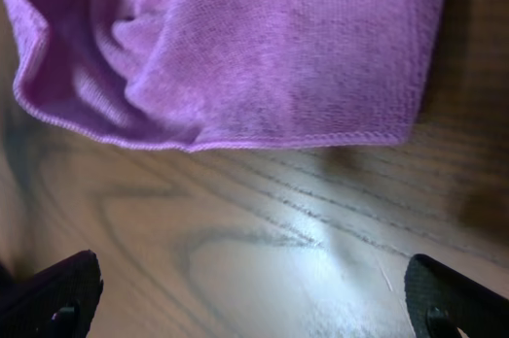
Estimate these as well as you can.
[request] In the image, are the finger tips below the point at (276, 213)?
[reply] Yes.
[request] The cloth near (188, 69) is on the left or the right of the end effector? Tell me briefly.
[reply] That's left.
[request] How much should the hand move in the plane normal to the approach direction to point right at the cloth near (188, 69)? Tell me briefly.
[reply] It's 0.031 m to the left and 0.048 m up.
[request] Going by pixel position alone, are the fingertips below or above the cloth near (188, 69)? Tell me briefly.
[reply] The fingertips appear below the cloth near (188, 69) in the frame.
